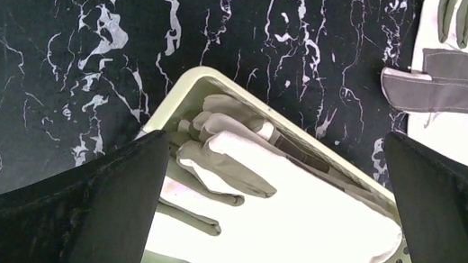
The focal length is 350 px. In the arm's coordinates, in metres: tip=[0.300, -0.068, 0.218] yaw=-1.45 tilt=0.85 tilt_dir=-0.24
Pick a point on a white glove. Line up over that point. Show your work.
White glove: at (307, 246)
Where the gripper would land: (204, 98)
Gap right in the image ≈ 0.095 m
Gap up in the image ≈ -0.147 m
Image right, in the arm's axes = (cos(yaw), sin(yaw)) = (cos(-1.45), sin(-1.45)) = (0.121, -0.993)
Image up, in the arm's axes = (-sin(yaw), cos(yaw)) = (0.993, 0.121)
Move = gap right · image right + gap up · image up = 0.095 · (0.121, -0.993) + (-0.147) · (0.993, 0.121) = (-0.134, -0.112) m
Target = tip + move = (0.300, -0.068) + (-0.134, -0.112) = (0.166, -0.180) m
Distance to move = √((-0.134)² + (-0.112)²) = 0.175 m
Lined up before moving (within 0.02 m)? 0.175 ≥ 0.02, so no
